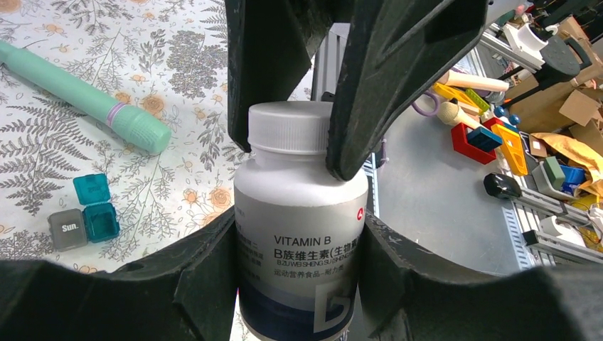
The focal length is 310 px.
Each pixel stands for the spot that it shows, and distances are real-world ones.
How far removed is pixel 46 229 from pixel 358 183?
1.194 ft

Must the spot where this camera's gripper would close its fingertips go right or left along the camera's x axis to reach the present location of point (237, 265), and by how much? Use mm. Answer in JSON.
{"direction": "left", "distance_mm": 24}

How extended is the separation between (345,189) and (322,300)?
4.1 centimetres

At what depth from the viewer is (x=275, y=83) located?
0.398ft

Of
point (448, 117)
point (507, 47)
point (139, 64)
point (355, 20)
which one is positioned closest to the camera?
point (355, 20)

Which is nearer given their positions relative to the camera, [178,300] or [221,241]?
[178,300]

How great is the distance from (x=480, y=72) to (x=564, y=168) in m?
2.139

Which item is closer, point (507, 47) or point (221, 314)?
point (221, 314)

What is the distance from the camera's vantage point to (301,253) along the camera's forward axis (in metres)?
0.100

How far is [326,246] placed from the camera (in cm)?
10.2

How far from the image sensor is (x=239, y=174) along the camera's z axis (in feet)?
0.355

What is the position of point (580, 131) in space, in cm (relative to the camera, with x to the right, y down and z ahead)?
(255.3, -38.6, 278.2)

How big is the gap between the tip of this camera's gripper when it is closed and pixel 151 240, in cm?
27.8

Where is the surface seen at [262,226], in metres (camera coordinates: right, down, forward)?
(-0.014, 0.017, 0.102)

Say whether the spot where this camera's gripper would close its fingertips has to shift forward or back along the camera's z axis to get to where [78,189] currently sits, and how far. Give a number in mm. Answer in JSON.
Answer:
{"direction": "forward", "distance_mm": 159}

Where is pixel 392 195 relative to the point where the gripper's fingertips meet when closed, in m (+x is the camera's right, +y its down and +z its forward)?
(0.162, 0.021, 0.400)

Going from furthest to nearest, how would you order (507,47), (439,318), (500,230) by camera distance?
(507,47), (500,230), (439,318)

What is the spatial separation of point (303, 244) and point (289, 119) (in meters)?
0.040

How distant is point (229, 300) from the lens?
0.115m

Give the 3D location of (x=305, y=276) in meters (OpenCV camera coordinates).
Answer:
(0.001, 0.035, 0.103)

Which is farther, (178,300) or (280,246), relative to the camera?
(280,246)

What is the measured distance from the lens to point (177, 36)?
1.715 feet

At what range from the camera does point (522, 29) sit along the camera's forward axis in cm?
114.2

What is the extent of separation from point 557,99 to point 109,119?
324.5cm

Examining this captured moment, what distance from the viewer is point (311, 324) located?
0.366 ft

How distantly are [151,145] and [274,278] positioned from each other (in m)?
0.335

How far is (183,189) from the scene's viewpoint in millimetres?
401
